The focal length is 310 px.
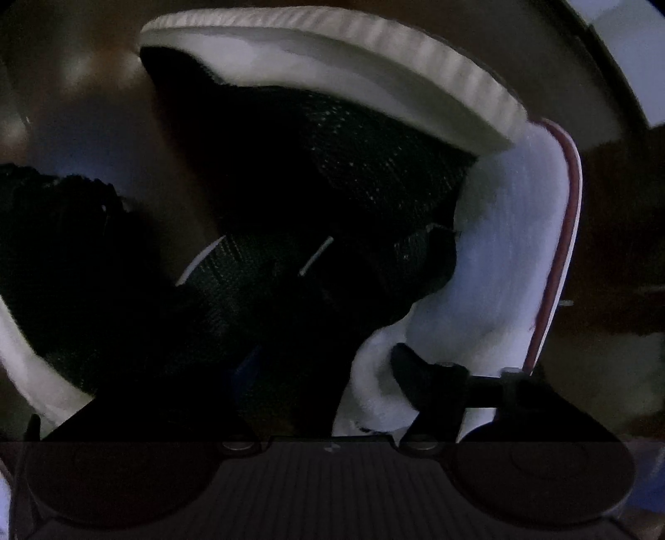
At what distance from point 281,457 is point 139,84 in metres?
0.257

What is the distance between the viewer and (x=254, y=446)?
61 millimetres

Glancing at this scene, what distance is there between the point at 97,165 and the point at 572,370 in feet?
1.826

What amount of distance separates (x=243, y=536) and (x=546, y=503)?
0.178 ft

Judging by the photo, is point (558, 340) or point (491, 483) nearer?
point (491, 483)

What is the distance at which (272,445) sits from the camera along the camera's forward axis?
6.1cm

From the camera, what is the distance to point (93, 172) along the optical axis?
6.05 inches

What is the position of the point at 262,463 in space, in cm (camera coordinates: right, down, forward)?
(-1.5, 3.9, 5.5)

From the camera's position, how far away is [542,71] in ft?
1.125

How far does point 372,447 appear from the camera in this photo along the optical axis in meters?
0.061

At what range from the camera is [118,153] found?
0.162 metres

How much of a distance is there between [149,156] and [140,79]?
7.9 cm

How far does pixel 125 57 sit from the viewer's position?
0.162m

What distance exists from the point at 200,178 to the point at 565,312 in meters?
0.413

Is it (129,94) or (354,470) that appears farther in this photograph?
(129,94)

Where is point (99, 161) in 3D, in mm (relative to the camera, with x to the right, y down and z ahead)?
(-161, -81, 156)

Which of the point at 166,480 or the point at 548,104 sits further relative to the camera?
the point at 548,104

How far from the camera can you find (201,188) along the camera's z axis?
17.7 centimetres

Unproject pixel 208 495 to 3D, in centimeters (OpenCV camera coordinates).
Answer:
(-2.4, 4.1, 4.4)

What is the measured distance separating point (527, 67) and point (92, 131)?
56.1cm

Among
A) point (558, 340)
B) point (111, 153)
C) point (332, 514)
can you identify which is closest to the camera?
point (332, 514)

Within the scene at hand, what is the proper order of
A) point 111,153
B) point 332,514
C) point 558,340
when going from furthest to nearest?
point 558,340 > point 111,153 > point 332,514

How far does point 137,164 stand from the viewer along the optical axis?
0.544 ft
